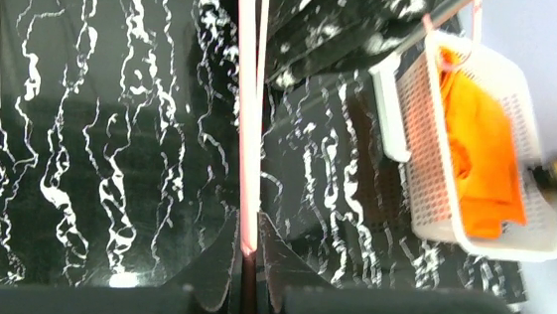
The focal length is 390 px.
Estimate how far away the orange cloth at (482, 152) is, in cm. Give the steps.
Real size ≈ 26.1 cm
Edges: (470, 80), (496, 236)
Size in the image = √((496 - 470)² + (236 - 80)²) = 158 px
Depth = focal length · real size / size in the image = 390 · 26.1 / 158 = 64.4 cm
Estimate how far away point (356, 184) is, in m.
0.58
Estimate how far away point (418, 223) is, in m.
0.59
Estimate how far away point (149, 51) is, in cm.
47.3
